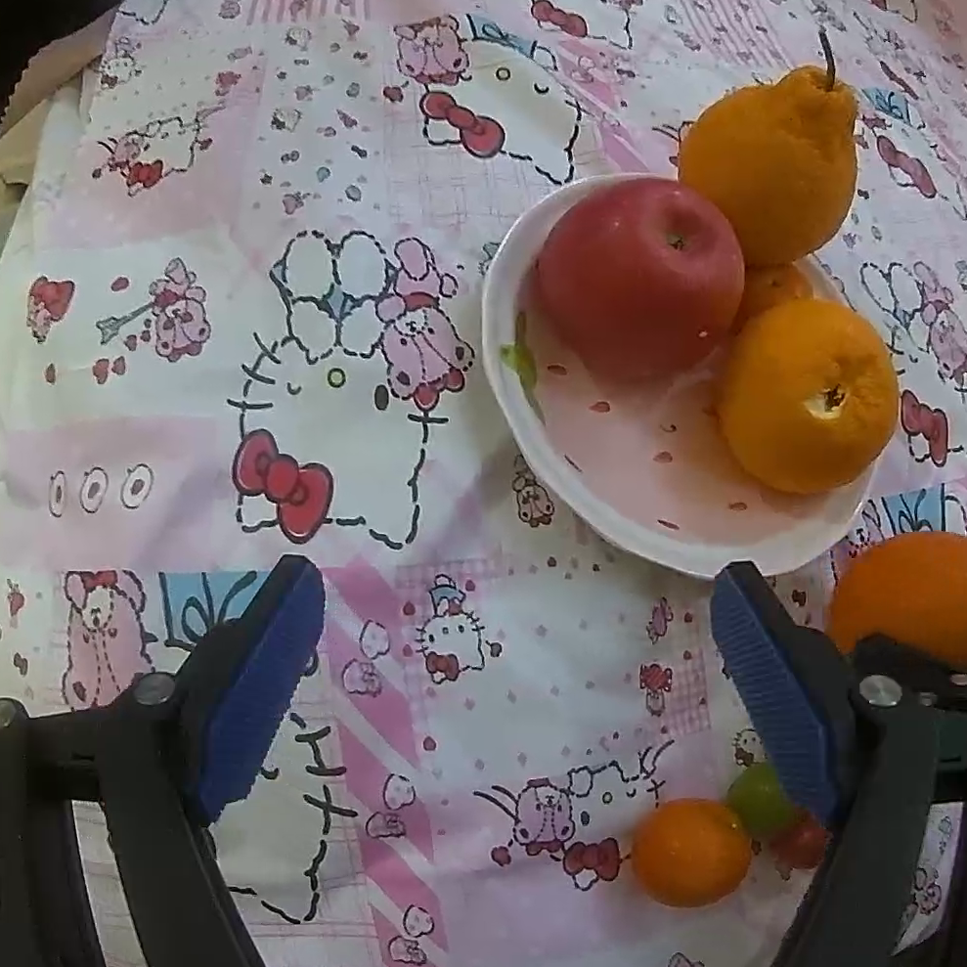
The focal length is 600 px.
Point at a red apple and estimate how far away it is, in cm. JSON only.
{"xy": [638, 277], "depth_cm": 21.1}
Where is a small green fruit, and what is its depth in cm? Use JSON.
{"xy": [758, 798], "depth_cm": 17.9}
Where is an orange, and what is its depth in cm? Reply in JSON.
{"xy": [807, 392], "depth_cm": 20.7}
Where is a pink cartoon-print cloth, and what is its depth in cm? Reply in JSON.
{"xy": [237, 366], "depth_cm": 22.5}
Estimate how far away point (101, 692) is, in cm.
16.3
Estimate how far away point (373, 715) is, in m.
0.185
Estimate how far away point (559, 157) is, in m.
0.306
